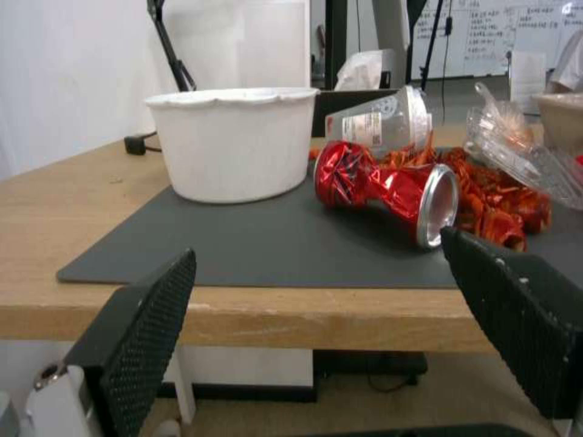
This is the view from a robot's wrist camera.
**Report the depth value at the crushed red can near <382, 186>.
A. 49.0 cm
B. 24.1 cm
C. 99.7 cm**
B

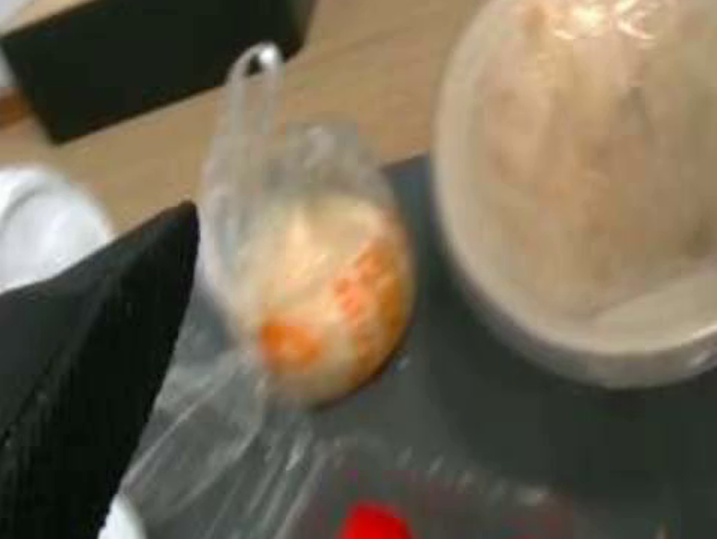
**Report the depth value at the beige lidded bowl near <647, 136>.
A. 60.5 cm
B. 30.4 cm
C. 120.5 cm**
B

